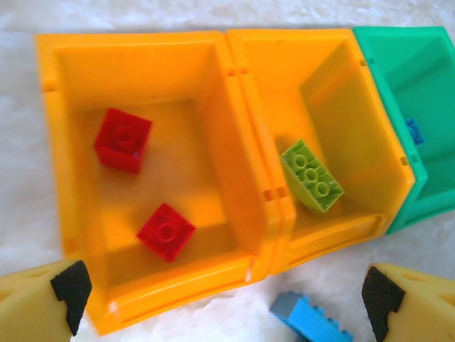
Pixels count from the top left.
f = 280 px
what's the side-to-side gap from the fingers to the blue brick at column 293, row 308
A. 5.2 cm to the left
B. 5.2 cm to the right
B.

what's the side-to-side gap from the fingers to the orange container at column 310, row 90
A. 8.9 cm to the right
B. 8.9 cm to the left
A.

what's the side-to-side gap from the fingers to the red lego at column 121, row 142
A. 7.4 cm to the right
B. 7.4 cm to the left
B.

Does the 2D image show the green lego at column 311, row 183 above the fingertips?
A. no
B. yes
B.

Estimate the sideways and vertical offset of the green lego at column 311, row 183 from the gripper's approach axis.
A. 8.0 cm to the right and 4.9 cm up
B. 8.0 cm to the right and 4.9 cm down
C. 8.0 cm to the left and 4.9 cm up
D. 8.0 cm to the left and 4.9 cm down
B.

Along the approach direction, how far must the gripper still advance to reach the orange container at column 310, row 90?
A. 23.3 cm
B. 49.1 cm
A.

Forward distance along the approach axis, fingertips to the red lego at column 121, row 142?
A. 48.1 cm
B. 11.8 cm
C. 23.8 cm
B.

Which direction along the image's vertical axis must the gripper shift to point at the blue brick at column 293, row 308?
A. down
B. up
A.

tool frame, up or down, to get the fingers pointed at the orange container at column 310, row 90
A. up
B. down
A.

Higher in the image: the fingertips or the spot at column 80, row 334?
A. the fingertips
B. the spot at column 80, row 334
A.

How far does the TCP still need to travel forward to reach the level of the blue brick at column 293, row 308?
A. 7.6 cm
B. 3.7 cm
A.

